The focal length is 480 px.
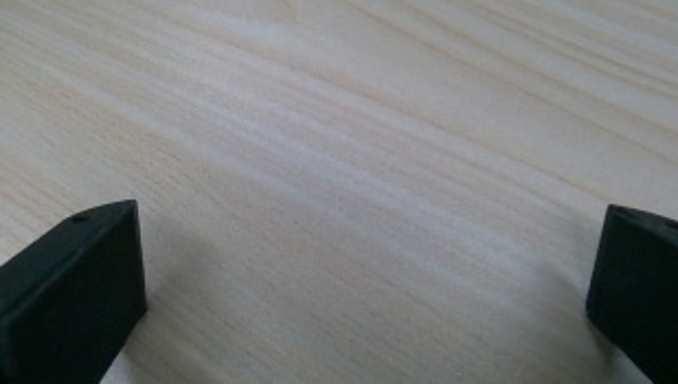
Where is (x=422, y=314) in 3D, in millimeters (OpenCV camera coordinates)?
(17, 25, 99)

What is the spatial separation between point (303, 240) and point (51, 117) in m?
0.072

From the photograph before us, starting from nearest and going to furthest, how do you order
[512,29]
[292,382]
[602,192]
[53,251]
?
[53,251]
[292,382]
[602,192]
[512,29]

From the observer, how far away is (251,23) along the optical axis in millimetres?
133

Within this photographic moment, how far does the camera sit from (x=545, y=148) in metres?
0.118

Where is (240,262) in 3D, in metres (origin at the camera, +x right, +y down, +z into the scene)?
(-0.021, 0.015, 0.102)

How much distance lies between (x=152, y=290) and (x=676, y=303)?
92 millimetres

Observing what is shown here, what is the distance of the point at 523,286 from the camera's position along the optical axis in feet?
0.335

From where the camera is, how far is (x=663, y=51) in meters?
0.133

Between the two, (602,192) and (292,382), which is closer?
(292,382)

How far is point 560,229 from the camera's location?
10.8cm

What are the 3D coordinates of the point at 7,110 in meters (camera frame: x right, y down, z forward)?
(-0.085, -0.021, 0.117)

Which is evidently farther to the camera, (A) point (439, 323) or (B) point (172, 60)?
(B) point (172, 60)

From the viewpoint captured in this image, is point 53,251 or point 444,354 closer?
point 53,251

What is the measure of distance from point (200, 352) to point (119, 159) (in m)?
0.051

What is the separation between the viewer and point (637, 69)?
13.0cm

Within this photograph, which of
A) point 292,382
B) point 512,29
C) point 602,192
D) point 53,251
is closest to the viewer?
point 53,251

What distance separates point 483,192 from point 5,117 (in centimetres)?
12.0

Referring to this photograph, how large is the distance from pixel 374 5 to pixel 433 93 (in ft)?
0.114

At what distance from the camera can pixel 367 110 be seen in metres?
0.121

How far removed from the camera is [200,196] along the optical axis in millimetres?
109

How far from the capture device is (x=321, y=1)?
0.452 feet

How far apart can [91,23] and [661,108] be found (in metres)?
0.155
